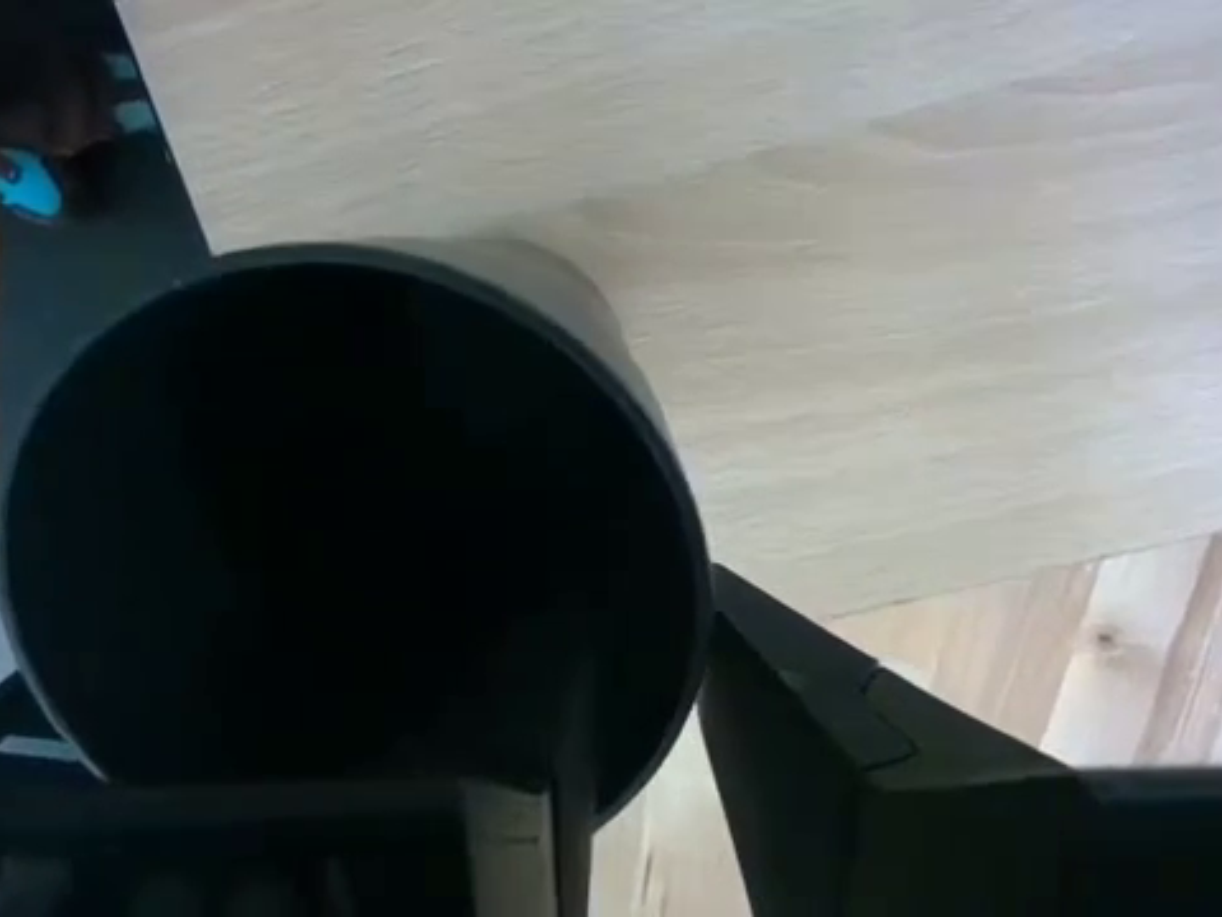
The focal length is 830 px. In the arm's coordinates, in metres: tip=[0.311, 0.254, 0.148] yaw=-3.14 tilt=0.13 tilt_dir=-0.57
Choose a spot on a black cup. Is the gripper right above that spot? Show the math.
Black cup: at (347, 533)
Going straight down, the gripper lands at: (675, 407)
Error right in the image ≈ -0.060 m
Error up in the image ≈ -0.009 m
Image right, in the arm's axes = (cos(yaw), sin(yaw)) = (cos(-3.14), sin(-3.14)) = (-1.000, -0.002)
Image up, in the arm's axes = (-sin(yaw), cos(yaw)) = (0.002, -1.000)
Move = error right * image right + error up * image up = -0.060 * (-1.000, -0.002) + (-0.009) * (0.002, -1.000) = (0.060, 0.009) m
Target = tip + move = (0.311, 0.254) + (0.060, 0.009) = (0.371, 0.263) m
Length of the move = sqrt(0.060^2 + 0.009^2) = 0.061 m
Lined up (within 0.02 m)? 0.061 >= 0.02, so no
